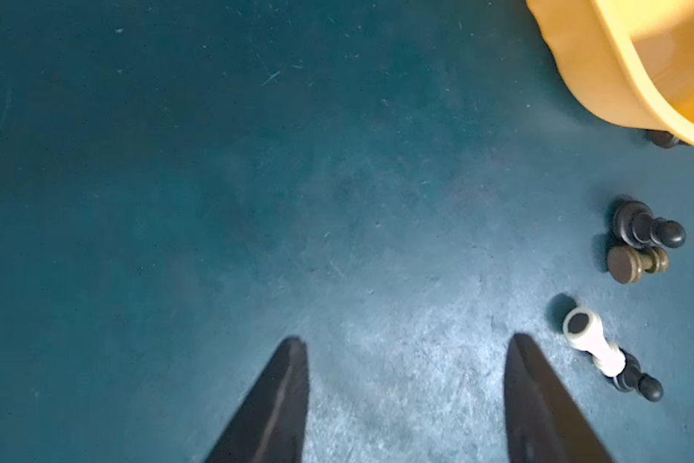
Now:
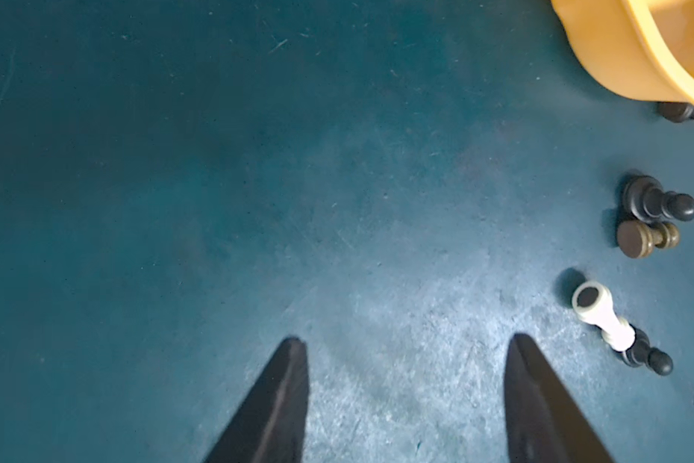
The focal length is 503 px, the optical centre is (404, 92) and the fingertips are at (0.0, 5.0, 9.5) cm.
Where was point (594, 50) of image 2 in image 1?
[582, 79]
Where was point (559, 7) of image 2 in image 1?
[548, 36]
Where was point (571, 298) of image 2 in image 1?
[562, 324]
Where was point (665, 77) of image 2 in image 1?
[647, 107]
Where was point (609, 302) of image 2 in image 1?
[599, 328]
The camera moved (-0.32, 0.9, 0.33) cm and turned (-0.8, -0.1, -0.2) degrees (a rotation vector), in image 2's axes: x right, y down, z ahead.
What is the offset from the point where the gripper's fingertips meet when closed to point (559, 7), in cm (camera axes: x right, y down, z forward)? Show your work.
Same point in image 1: (548, 36)
Lens distortion: small
Without the rotation = (548, 36) rotated by (0.8, 0.1, 0.2) degrees = (549, 29)
Disparity in y = 29 − 7 = 22 px
Pixels from centre = 29 − 92 = -63 px
Depth = (focal length × move down − pixels from centre × move ahead) ÷ disparity = (503 × 0.9 − (-63) × 0.33) ÷ 22 = (452.7 − (-20.79)) ÷ 22 = 473.49 ÷ 22 = 21.5 cm
Right of the camera ≈ 6.6 cm
Down from the camera ≈ -3.4 cm
Offset = (right, down, depth) − fingertips = (6.6, -3.4, 21.5) − (0.0, 5.0, 9.5) = (6.6, -8.4, 12.0) cm
Between the fingers? no
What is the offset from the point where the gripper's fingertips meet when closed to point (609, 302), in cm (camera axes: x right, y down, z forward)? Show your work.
Same point in image 1: (599, 328)
Lens distortion: small
Without the rotation = (599, 328) rotated by (0.8, 0.1, 0.2) degrees = (598, 320)
Disparity in y = 320 − 302 = 18 px
Pixels from centre = 320 − 92 = 228 px
Depth = (focal length × move down − pixels from centre × move ahead) ÷ disparity = (503 × 0.9 − 228 × 0.33) ÷ 18 = (452.7 − 75.24) ÷ 18 = 377.46 ÷ 18 = 21.0 cm
Right of the camera ≈ 8.6 cm
Down from the camera ≈ 8.2 cm
Offset = (right, down, depth) − fingertips = (8.6, 8.2, 21.0) − (0.0, 5.0, 9.5) = (8.6, 3.2, 11.5) cm
Between the fingers? no
